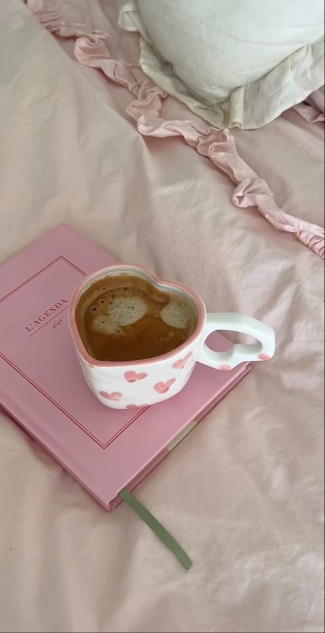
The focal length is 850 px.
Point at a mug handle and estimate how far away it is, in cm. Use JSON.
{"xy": [237, 348], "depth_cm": 62.6}
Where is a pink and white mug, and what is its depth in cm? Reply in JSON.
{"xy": [173, 363], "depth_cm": 59.1}
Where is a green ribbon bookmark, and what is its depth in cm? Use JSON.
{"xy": [156, 528], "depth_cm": 60.0}
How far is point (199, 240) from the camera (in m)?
0.736
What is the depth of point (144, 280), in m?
0.634
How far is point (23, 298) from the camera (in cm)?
71.3
